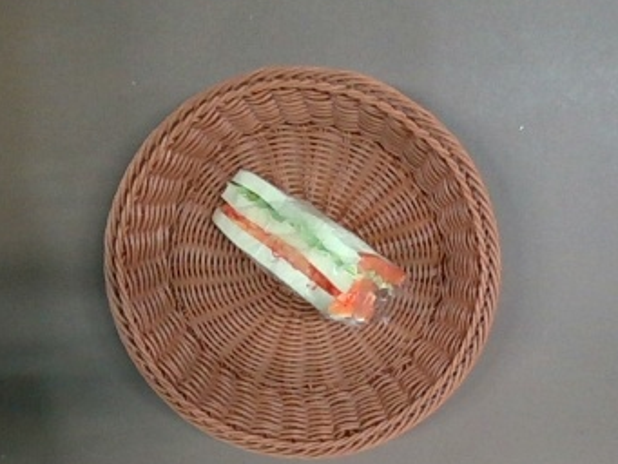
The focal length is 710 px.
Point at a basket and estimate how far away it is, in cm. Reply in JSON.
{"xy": [272, 377], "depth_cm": 58.6}
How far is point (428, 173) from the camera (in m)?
0.529
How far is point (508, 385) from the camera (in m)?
0.607
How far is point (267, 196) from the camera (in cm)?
50.4
